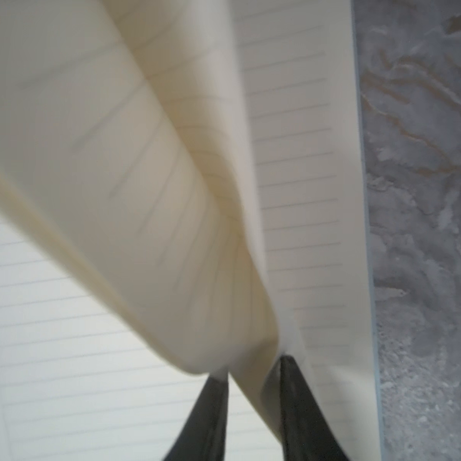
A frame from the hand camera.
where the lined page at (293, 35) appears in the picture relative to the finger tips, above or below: Above.
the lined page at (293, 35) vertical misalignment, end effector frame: 0.105 meters up.
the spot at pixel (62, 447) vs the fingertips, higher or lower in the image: Lower.
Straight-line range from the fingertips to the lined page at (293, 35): 0.122 meters.
